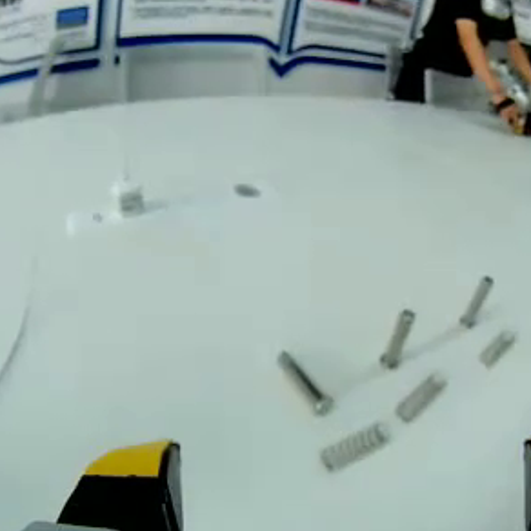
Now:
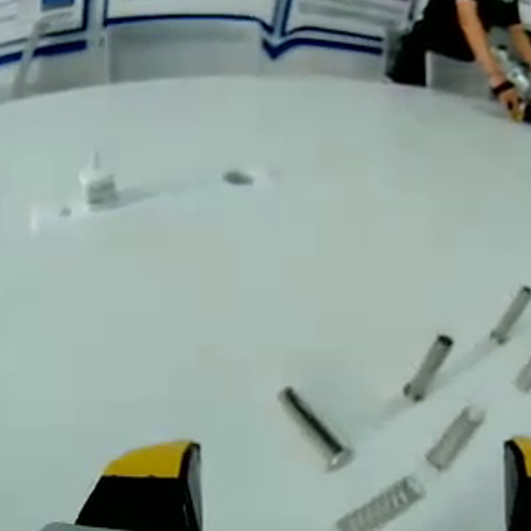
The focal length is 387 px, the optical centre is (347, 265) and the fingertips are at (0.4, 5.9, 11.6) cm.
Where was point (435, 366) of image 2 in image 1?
[403, 336]
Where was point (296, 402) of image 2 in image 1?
[290, 360]
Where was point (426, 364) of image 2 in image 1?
[396, 336]
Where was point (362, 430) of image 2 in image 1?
[343, 386]
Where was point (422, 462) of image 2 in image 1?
[392, 414]
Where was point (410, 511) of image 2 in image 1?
[378, 451]
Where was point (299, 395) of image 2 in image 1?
[292, 356]
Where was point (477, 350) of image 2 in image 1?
[448, 332]
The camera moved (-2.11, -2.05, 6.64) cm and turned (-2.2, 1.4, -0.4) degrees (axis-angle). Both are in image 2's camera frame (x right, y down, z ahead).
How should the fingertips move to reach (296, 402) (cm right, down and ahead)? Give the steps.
Same point in image 1: (290, 360)
Lens distortion: small
With the camera's turn undone = (290, 360) rotated by (2.2, -1.4, 0.4) degrees = (280, 344)
Disparity in y = 344 - 402 = -58 px
Pixels from centre = 344 - 265 = 79 px
Depth = (focal length · move down - pixels from centre · move ahead) / disparity = (387 · (-2.05) - 79 · 6.64) / (-58) = (-793.35 - 524.56) / (-58) = -1317.91 / (-58) = 22.7 cm
Right of the camera ≈ -3.2 cm
Down from the camera ≈ 8.5 cm
From the fingertips = (right, down, depth) - fingertips = (-3.2, 8.5, 22.7) - (0.4, 5.9, 11.6) = (-3.6, 2.6, 11.1) cm
If I closed now, would that point be between the fingertips? no
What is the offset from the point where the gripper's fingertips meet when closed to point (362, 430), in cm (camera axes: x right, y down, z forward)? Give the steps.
Same point in image 1: (343, 386)
Lens distortion: too large to triangulate
Depth ≈ 22.9 cm
Right of the camera ≈ 1.0 cm
Down from the camera ≈ 10.4 cm
From the fingertips = (right, down, depth) - fingertips = (1.0, 10.4, 22.9) - (0.4, 5.9, 11.6) = (0.6, 4.5, 11.3) cm
If I closed now, would that point be between the fingertips? no
